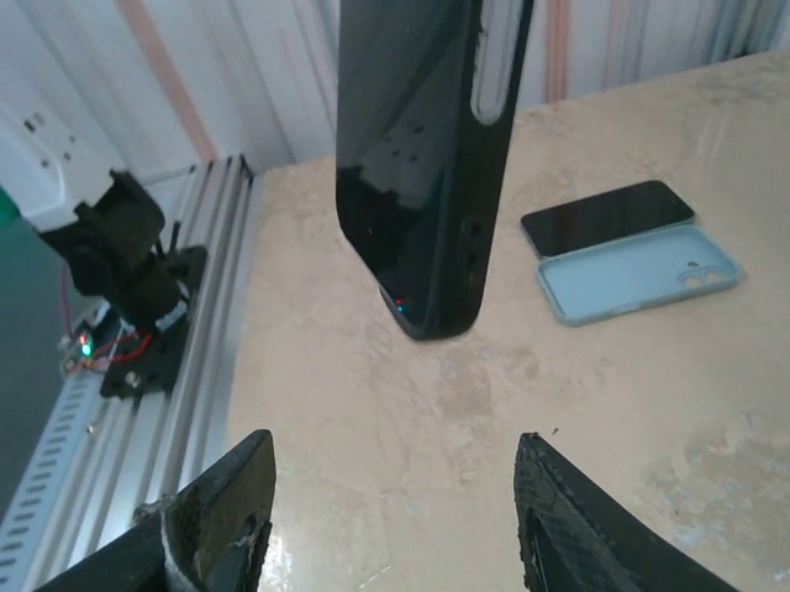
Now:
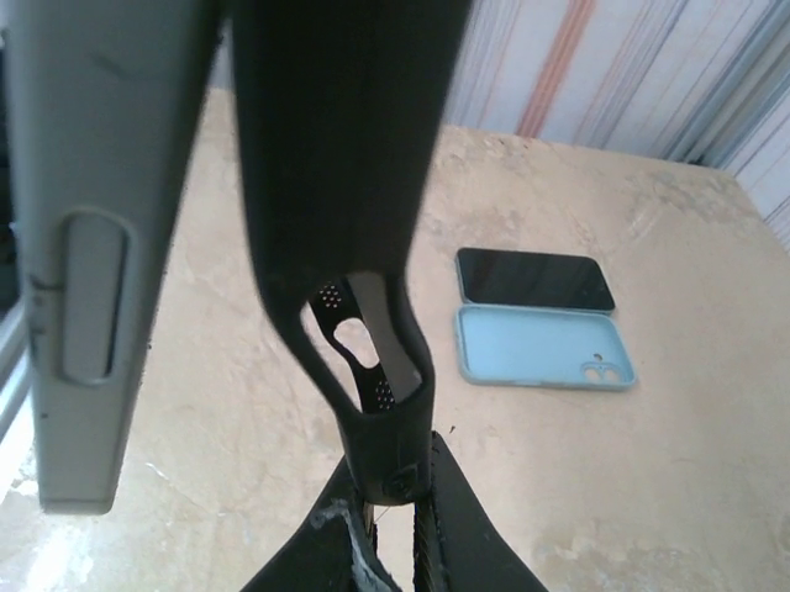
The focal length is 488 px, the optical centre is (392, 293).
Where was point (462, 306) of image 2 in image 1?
[540, 263]
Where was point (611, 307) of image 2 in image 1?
[691, 215]
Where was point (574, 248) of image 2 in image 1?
[634, 178]
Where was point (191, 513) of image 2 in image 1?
[358, 501]
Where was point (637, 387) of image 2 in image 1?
[746, 279]
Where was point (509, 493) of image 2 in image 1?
[642, 411]
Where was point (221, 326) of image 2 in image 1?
[335, 348]
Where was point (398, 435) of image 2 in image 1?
moved
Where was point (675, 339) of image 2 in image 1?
[775, 222]
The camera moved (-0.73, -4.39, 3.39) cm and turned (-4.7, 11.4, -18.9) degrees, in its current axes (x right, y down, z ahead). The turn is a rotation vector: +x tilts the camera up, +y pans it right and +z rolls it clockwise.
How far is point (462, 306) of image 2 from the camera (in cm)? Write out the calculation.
Same point in image 1: (540, 263)
Lens distortion: small
With the camera's turn undone = (540, 263) rotated by (4.7, -11.4, 18.9) degrees = (449, 258)
Parallax in y = 258 - 306 = -48 px
Pixels from centre = 258 - 293 = -35 px
Depth = (focal length × move down - pixels from centre × move ahead) / parallax = (488 × (-4.39) - (-35) × 3.39) / (-48) = (-2142.32 - (-118.65)) / (-48) = -2023.67 / (-48) = 42.2 cm
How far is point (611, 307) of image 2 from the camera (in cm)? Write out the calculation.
Same point in image 1: (691, 215)
Lens distortion: small
With the camera's turn undone = (691, 215) rotated by (4.7, -11.4, 18.9) degrees = (588, 261)
Parallax in y = 261 - 307 = -46 px
Pixels from centre = 261 - 293 = -32 px
Depth = (focal length × move down - pixels from centre × move ahead) / parallax = (488 × (-4.39) - (-32) × 3.39) / (-46) = (-2142.32 - (-108.48)) / (-46) = -2033.84 / (-46) = 44.2 cm
